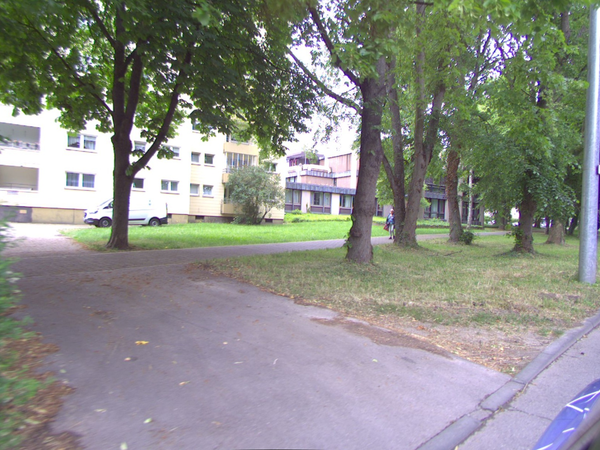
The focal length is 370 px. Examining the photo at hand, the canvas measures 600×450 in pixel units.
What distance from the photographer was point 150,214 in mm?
23180

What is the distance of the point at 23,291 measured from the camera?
5.66 m

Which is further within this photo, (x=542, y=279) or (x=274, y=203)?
(x=274, y=203)

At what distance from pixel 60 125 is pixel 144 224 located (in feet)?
37.1

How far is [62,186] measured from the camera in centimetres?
2445

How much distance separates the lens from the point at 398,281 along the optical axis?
7.69m

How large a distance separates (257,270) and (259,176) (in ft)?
69.3

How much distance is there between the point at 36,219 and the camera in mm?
23754

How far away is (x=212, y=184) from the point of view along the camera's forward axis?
3173 cm

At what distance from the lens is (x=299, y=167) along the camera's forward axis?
5622 cm

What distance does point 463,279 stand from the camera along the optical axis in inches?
315

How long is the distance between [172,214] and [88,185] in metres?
6.18

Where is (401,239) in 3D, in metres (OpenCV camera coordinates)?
(4.19, 0.56, 15.64)

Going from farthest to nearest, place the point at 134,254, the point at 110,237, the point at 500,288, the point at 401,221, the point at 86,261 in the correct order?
the point at 401,221 > the point at 110,237 > the point at 134,254 > the point at 86,261 > the point at 500,288

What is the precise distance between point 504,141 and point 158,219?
1935 centimetres

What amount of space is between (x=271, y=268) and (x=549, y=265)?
8.23 m

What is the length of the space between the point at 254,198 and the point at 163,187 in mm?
7227

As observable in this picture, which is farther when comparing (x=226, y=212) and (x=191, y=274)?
(x=226, y=212)

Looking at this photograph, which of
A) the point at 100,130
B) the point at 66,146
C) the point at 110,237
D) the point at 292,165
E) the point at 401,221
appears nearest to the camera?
the point at 110,237

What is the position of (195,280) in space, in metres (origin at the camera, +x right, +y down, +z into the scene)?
(-2.09, 1.06, 7.32)

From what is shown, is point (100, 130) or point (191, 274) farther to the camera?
point (100, 130)

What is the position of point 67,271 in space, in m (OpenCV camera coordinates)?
(-4.79, 0.92, 7.42)

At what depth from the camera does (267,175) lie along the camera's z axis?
102ft
